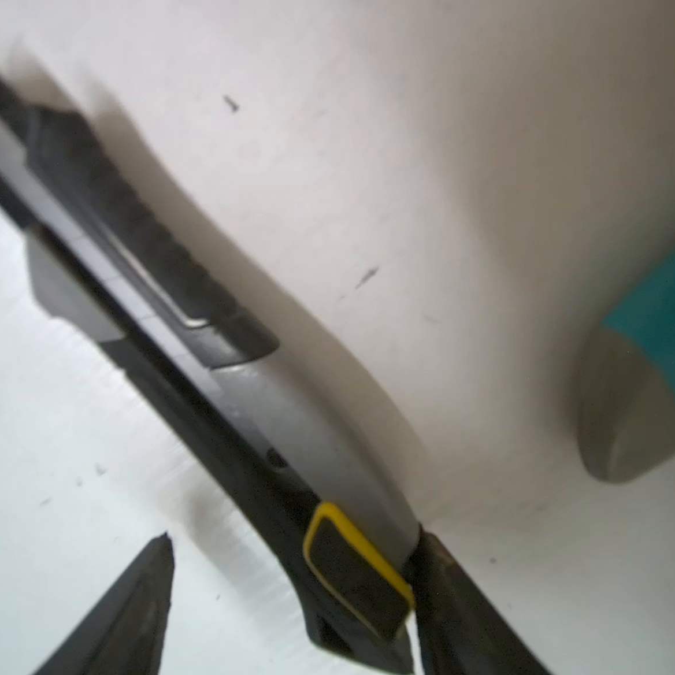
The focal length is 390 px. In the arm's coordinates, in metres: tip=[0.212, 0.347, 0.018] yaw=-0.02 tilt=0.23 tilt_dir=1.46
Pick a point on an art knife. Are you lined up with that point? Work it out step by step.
Art knife: pixel (201, 373)
Spot straight below the gripper: (285, 562)
Gap right in the picture ~ -0.018 m
Gap up in the picture ~ 0.048 m
Picture right, in the arm's axes = (cos(yaw), sin(yaw)) = (cos(-0.02), sin(-0.02)) = (1.000, -0.020)
Picture up, in the arm's axes = (-sin(yaw), cos(yaw)) = (0.020, 1.000)
Move = gap right * picture right + gap up * picture up = -0.018 * (1.000, -0.020) + 0.048 * (0.020, 1.000) = (-0.017, 0.048) m
Goal = tip + move = (0.212, 0.347) + (-0.017, 0.048) = (0.195, 0.395) m
Distance to move = sqrt((-0.017)**2 + 0.048**2) = 0.051 m
Lined up (within 0.02 m)? 0.051 >= 0.02, so no
